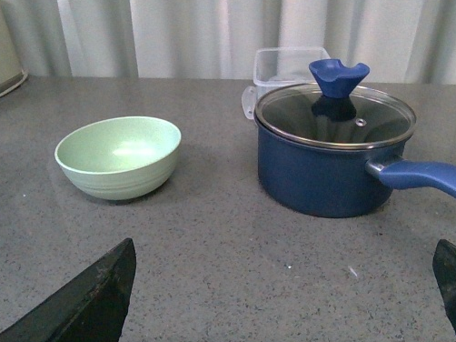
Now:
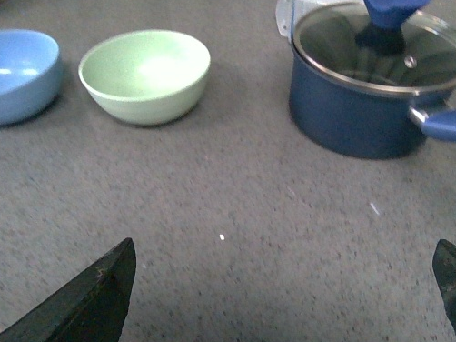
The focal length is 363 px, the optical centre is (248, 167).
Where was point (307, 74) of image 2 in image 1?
[271, 140]
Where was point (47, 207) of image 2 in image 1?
[10, 287]
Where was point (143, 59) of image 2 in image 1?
[118, 143]
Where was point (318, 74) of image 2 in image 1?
[280, 138]
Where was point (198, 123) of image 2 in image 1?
[171, 197]
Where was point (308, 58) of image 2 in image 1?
[270, 126]
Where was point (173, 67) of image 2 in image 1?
[147, 149]
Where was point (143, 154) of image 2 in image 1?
[116, 228]
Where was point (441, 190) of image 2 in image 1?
[411, 240]
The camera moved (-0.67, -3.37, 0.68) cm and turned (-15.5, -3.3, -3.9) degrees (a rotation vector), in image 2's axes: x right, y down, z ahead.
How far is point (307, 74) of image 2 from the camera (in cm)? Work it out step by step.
In image 1: (271, 140)
Lens distortion: small
Corrected for the turn = (271, 140) rotated by (15.5, 3.3, 3.9) degrees = (300, 39)
Parallax in y = 39 - 74 = -35 px
Pixels from centre = 39 - 167 = -128 px
Depth = (focal length × move down - pixels from centre × move ahead) / parallax = (363 × (-3.37) - (-128) × 0.68) / (-35) = (-1223.31 - (-87.04)) / (-35) = -1136.27 / (-35) = 32.5 cm
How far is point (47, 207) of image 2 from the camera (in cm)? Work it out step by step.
In image 1: (10, 287)
Lens distortion: small
Corrected for the turn = (10, 287) rotated by (15.5, 3.3, 3.9) degrees = (44, 168)
Parallax in y = 168 - 207 = -39 px
Pixels from centre = 168 - 167 = 1 px
Depth = (focal length × move down - pixels from centre × move ahead) / parallax = (363 × (-3.37) - 1 × 0.68) / (-39) = (-1223.31 - 0.68) / (-39) = -1223.99 / (-39) = 31.4 cm
